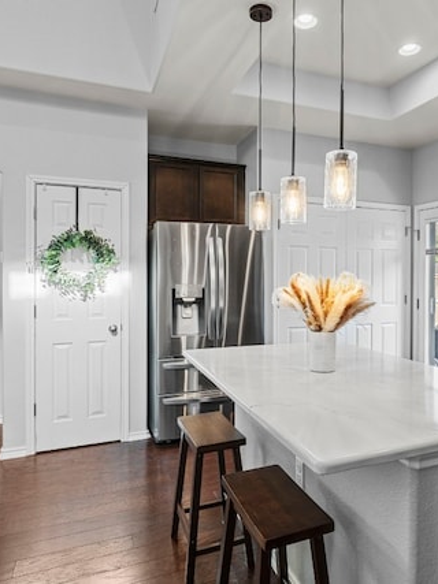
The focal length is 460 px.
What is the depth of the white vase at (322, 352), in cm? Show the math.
Edges: (322, 331), (322, 373)
Physical size: about 18.9 cm
Size in pixels = 373 - 331 = 42 px
Distance from the camera = focal length * physical size / size in pixels = 460 * 18.9 / 42 = 207.0 cm
